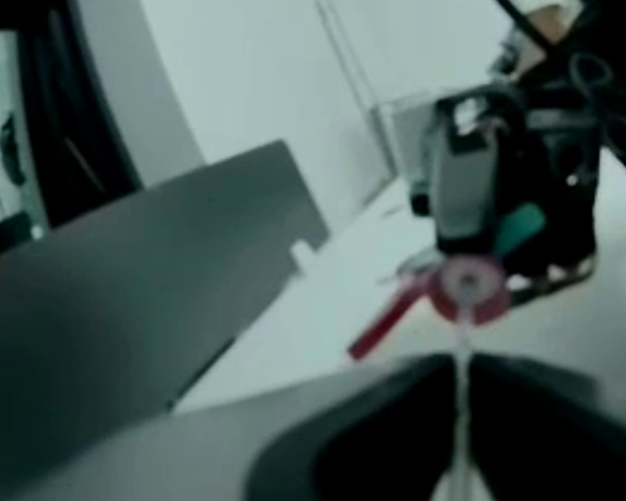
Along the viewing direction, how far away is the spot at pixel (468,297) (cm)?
The depth is 12.5 centimeters.

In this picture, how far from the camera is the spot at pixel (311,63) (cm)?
Close to 130.2 centimeters.

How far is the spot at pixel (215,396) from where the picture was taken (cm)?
45.7 centimeters or so.

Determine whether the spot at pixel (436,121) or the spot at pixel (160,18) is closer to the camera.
The spot at pixel (436,121) is nearer.

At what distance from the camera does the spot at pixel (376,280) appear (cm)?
Roughly 52.0 centimeters from the viewpoint.

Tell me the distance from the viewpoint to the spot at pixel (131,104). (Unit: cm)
Looks like 86.2 centimeters.

